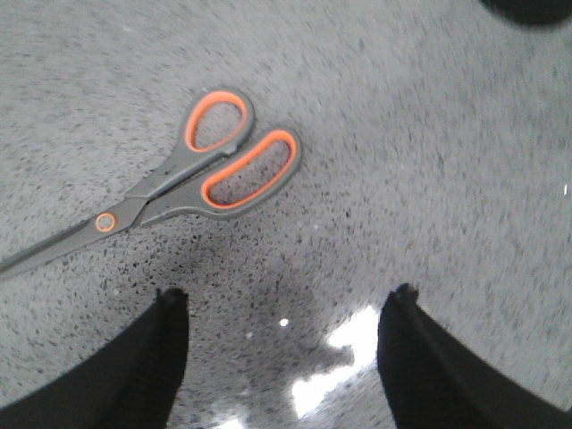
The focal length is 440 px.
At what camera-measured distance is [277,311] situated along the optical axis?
0.250 meters

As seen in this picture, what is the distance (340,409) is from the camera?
240 mm

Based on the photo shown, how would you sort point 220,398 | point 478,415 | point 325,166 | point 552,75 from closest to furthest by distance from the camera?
1. point 478,415
2. point 220,398
3. point 325,166
4. point 552,75

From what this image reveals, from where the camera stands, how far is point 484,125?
0.932 ft

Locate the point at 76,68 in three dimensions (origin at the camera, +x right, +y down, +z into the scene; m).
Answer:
(-0.132, -0.080, 0.278)

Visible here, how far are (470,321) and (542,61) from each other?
7.08 inches

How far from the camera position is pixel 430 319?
97 mm

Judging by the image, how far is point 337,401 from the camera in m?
0.241

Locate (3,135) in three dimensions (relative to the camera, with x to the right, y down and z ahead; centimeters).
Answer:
(-16.9, -3.7, 26.6)

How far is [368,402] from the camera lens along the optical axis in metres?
0.242

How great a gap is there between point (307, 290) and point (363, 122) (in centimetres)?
11.1

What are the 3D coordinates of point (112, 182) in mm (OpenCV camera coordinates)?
(-104, -8, 263)

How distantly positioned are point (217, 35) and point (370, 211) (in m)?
0.151

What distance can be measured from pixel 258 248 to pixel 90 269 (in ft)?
0.312

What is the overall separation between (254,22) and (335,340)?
8.16 inches

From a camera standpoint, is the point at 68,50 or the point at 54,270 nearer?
the point at 54,270

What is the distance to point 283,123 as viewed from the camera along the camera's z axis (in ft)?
0.913

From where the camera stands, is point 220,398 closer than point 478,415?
No

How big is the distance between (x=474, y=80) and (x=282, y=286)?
0.183 metres

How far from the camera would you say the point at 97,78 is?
0.278 metres

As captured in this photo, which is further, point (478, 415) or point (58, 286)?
point (58, 286)

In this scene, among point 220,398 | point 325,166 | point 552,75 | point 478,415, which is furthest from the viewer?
point 552,75

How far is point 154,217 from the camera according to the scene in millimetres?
250
